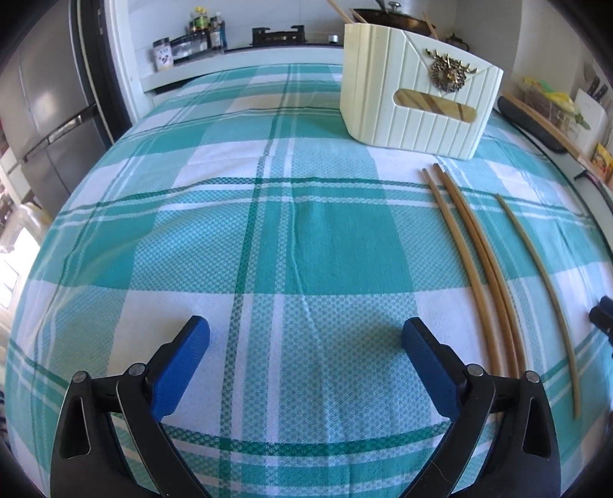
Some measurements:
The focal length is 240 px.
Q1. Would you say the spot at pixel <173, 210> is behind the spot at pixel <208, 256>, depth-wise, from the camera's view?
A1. yes

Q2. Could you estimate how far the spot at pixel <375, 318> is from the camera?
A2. 4.5 inches

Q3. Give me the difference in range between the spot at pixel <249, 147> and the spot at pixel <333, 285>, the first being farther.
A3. 3.3 inches

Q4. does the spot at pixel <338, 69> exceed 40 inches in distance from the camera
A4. no

